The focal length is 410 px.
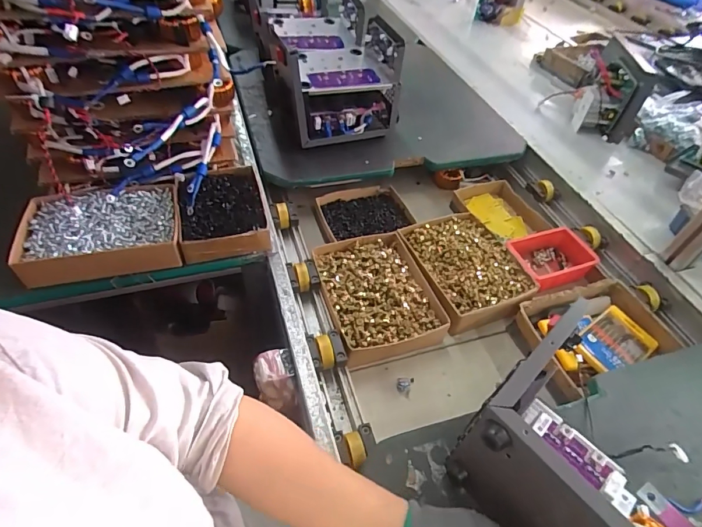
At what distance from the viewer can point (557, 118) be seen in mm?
1053

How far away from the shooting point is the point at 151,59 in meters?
0.581

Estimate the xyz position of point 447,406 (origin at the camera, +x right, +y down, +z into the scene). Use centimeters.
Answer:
(14.0, 20.6, 59.9)

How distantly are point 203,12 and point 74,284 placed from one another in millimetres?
421

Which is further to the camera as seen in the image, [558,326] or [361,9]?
[361,9]

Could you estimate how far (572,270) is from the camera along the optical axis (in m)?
0.726

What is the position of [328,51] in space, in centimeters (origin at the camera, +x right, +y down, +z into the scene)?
(-4.7, -45.3, 88.5)

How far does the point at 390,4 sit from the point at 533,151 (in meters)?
0.948

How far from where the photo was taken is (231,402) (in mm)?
376

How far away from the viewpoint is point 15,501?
213mm

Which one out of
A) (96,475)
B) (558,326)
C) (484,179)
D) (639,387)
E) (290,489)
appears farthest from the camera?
(484,179)

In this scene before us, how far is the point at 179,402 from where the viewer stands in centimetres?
35.2

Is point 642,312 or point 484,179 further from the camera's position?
point 484,179

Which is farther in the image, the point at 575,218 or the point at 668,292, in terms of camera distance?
the point at 575,218

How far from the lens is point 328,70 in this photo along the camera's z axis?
0.800 meters

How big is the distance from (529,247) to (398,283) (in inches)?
11.95

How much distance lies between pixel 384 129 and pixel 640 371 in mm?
626

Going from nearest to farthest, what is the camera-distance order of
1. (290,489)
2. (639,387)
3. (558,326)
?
(290,489), (558,326), (639,387)

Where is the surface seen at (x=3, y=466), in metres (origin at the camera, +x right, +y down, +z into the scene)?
(-0.181, 0.106, 0.217)

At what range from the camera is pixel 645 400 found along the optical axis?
518mm

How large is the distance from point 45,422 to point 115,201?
0.485 meters

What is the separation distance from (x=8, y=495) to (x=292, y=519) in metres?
0.217

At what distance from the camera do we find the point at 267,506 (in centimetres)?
36.3
